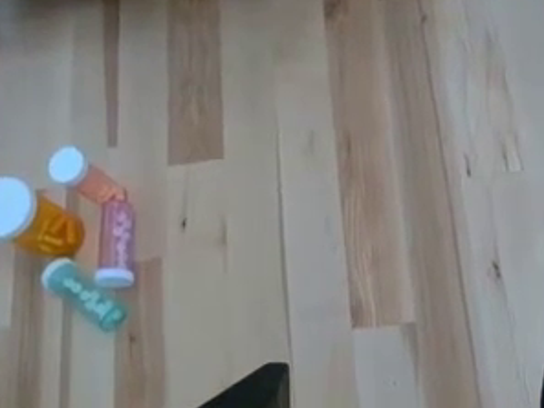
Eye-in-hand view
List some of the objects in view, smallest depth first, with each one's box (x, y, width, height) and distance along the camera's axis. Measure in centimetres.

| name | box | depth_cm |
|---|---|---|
| orange pill bottle | [48, 146, 78, 59] | 40.1 |
| pink bottle | [93, 199, 43, 90] | 43.4 |

